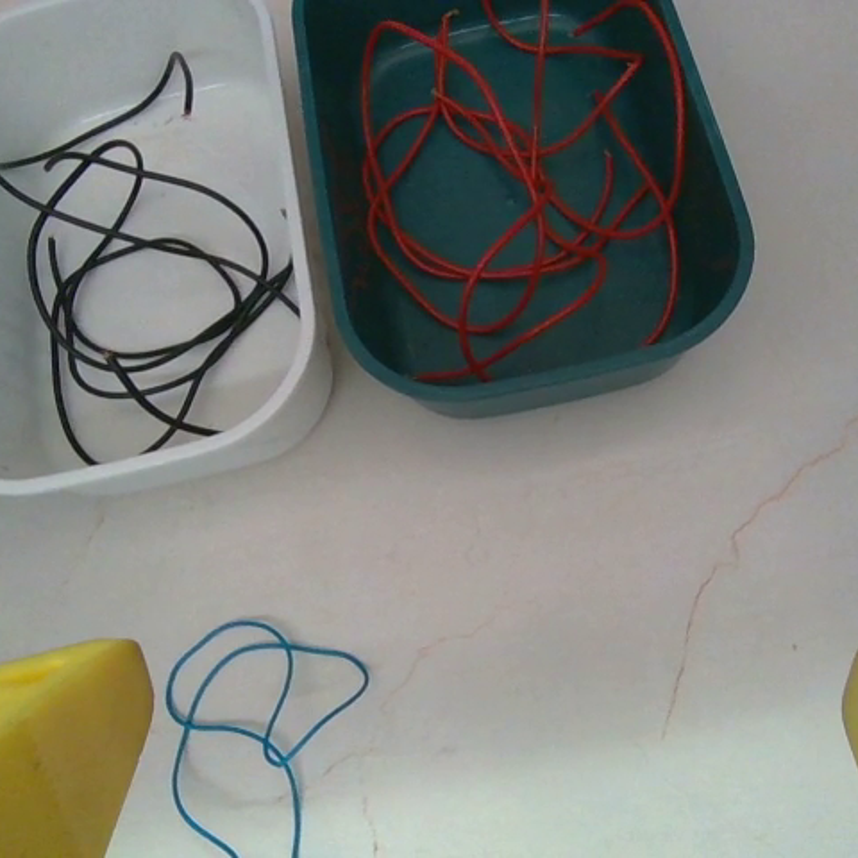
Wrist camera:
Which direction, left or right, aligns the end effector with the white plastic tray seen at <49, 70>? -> left
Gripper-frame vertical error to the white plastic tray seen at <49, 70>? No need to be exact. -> 8 centimeters up
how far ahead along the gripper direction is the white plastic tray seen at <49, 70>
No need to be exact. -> 33 centimeters
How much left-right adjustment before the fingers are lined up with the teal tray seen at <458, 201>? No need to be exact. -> 2 centimeters to the left
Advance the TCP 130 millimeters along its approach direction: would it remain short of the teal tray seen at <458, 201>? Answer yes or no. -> yes
